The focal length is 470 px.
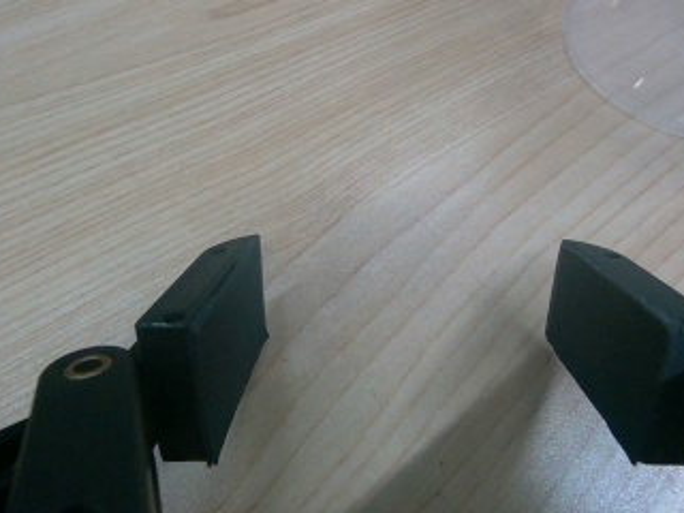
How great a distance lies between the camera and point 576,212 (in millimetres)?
126

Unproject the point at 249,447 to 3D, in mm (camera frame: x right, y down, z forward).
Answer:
(-19, 40, 98)

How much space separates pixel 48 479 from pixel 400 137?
11.7 cm

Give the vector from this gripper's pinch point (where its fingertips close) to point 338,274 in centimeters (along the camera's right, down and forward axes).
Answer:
(-1.6, -0.3, 0.4)

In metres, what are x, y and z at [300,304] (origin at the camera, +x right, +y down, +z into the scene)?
(-0.010, 0.012, 0.113)

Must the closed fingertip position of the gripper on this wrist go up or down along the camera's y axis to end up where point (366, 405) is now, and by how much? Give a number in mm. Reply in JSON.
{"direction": "down", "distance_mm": 25}

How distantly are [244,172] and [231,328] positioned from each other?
0.066 meters

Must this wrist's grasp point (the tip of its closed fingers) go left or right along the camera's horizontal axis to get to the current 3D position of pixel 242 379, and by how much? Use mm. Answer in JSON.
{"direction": "left", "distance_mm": 33}

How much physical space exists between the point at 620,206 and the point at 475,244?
0.150ft

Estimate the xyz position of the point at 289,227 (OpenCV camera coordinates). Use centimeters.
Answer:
(-1.4, -0.8, 12.3)

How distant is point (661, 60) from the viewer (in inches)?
6.15

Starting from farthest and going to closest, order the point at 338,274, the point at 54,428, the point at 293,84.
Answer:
the point at 293,84 → the point at 338,274 → the point at 54,428

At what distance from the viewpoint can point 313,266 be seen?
0.386ft

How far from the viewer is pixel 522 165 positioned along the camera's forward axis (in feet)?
0.439

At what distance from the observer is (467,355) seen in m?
0.107

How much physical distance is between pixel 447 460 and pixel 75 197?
0.374ft

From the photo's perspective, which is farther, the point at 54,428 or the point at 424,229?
the point at 424,229

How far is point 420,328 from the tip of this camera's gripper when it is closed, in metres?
0.010

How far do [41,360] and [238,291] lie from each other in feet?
0.193

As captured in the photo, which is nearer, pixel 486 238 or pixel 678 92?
pixel 486 238

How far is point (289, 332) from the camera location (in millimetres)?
109

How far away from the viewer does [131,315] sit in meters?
0.111

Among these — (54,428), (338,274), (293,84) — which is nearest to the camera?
(54,428)

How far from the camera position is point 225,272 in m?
0.077

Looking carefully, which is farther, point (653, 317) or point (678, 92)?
point (678, 92)

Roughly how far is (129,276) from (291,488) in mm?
63

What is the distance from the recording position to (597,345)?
7.7cm
